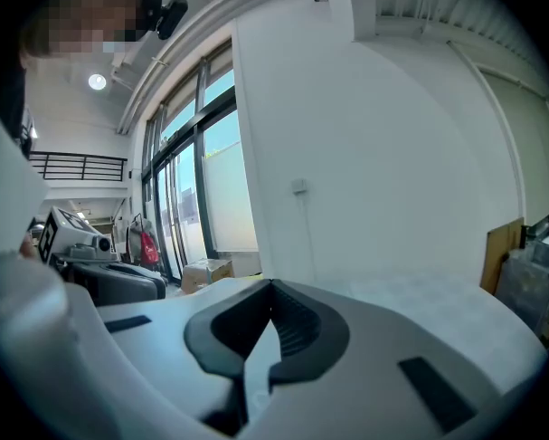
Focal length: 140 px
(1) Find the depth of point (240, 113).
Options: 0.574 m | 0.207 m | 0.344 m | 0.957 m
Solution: 0.957 m
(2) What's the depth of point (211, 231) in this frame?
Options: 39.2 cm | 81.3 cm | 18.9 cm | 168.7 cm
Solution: 168.7 cm
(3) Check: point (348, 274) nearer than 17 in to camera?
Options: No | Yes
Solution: No
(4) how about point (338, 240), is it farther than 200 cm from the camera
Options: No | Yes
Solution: No
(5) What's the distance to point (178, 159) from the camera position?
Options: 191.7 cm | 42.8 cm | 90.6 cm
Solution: 191.7 cm
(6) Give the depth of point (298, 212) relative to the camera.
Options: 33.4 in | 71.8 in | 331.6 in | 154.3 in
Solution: 33.4 in
